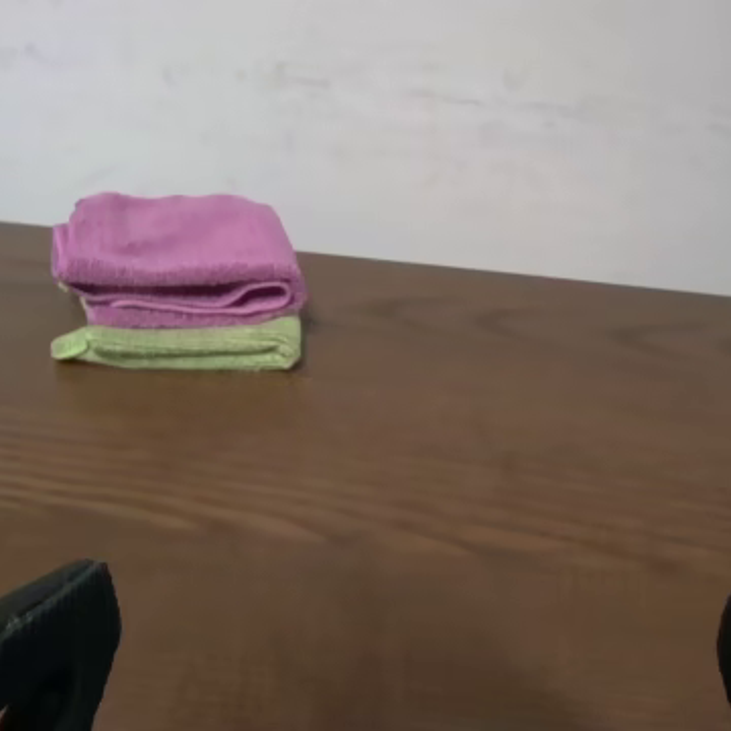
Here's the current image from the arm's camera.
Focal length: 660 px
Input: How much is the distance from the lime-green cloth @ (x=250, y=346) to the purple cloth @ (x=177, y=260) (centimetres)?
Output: 7.3
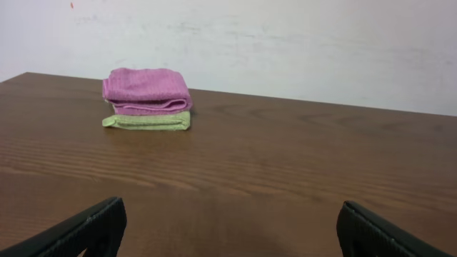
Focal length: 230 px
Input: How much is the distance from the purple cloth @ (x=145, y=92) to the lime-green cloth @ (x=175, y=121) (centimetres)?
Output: 7.7
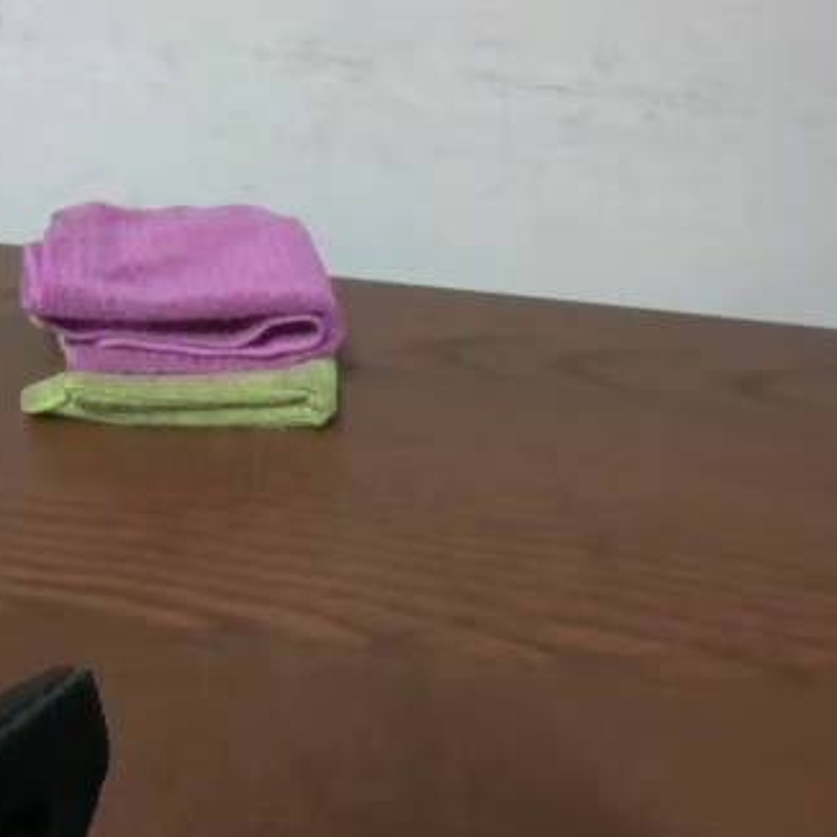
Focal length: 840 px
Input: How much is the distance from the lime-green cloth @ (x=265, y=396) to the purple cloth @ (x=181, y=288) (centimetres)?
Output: 7.0
